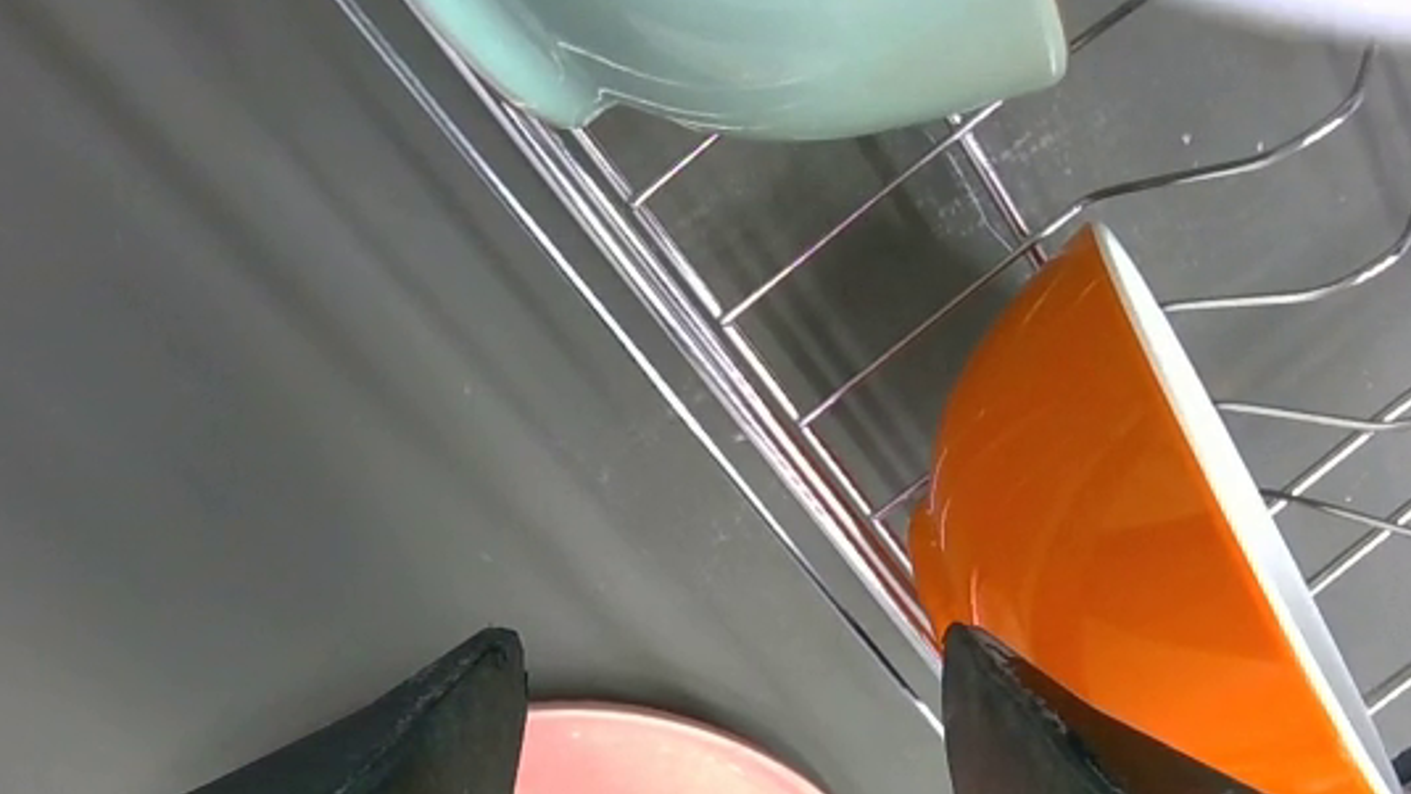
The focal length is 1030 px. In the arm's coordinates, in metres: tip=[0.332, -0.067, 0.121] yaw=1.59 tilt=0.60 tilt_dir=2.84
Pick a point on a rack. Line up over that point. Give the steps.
Rack: at (805, 415)
Going straight down, the gripper lands at: (644, 476)
Gap right in the image ≈ 0.039 m
Gap up in the image ≈ 0.013 m
Image right, in the arm's axes = (cos(yaw), sin(yaw)) = (cos(1.59), sin(1.59)) = (-0.019, 1.000)
Image up, in the arm's axes = (-sin(yaw), cos(yaw)) = (-1.000, -0.019)
Move = gap right × image right + gap up × image up = 0.039 × (-0.019, 1.000) + 0.013 × (-1.000, -0.019) = (-0.014, 0.039) m
New position = tip + move = (0.332, -0.067) + (-0.014, 0.039) = (0.318, -0.028) m
Distance to move = √((-0.014)² + 0.039²) = 0.041 m
Lined up before the move (within 0.02 m)? 0.041 ≥ 0.02, so no
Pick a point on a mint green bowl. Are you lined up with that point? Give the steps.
Mint green bowl: at (758, 11)
Going straight down, the gripper lands at: (644, 476)
Gap right in the image ≈ 0.000 m
Gap up in the image ≈ 0.082 m
Image right, in the arm's axes = (cos(yaw), sin(yaw)) = (cos(1.59), sin(1.59)) = (-0.019, 1.000)
Image up, in the arm's axes = (-sin(yaw), cos(yaw)) = (-1.000, -0.019)
Move = gap right × image right + gap up × image up = 0.000 × (-0.019, 1.000) + 0.082 × (-1.000, -0.019) = (-0.082, -0.002) m
New position = tip + move = (0.332, -0.067) + (-0.082, -0.002) = (0.250, -0.069) m
Distance to move = √((-0.082)² + (-0.002)²) = 0.082 m
Lined up (within 0.02 m)? 0.082 ≥ 0.02, so no
